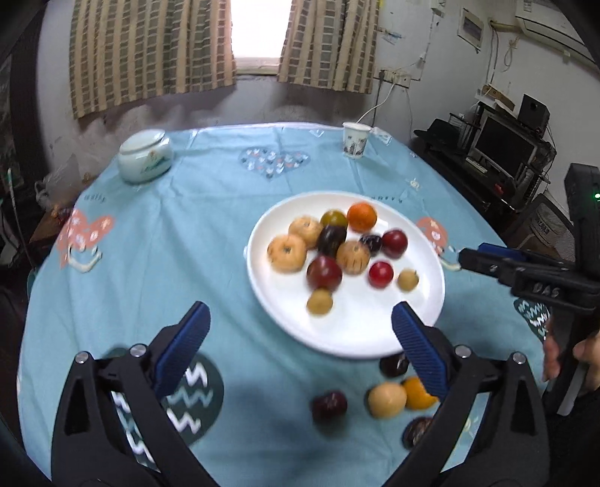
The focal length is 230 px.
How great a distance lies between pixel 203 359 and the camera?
0.628ft

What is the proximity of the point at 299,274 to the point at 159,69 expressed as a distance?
101.6cm

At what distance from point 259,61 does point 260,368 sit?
3.834ft

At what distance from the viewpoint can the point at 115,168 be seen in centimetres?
41.8

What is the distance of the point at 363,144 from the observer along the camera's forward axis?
0.53 meters

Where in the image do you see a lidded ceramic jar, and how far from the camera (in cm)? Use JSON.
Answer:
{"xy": [144, 155], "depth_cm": 35.9}

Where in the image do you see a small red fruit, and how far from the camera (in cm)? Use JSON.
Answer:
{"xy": [381, 274], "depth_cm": 26.2}

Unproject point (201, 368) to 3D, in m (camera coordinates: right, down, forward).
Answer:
(-0.096, 0.128, 0.184)

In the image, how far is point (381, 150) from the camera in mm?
610

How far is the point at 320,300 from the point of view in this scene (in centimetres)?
22.8

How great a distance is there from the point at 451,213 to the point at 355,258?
0.987 feet

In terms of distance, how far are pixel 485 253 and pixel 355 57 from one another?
1034mm

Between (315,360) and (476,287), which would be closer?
(315,360)

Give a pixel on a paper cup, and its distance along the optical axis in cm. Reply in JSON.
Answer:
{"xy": [354, 140], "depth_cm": 51.8}

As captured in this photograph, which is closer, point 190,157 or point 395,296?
point 395,296

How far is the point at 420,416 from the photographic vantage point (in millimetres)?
158

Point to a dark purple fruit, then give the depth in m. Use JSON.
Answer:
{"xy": [331, 240], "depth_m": 0.272}

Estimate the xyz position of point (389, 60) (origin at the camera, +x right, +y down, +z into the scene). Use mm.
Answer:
(486, -965, 900)

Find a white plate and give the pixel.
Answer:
(337, 343)

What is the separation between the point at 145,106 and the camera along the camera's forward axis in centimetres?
79.8

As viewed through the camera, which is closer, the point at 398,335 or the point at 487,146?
the point at 398,335

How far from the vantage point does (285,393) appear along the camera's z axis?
0.18 metres

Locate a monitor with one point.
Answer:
[503,144]
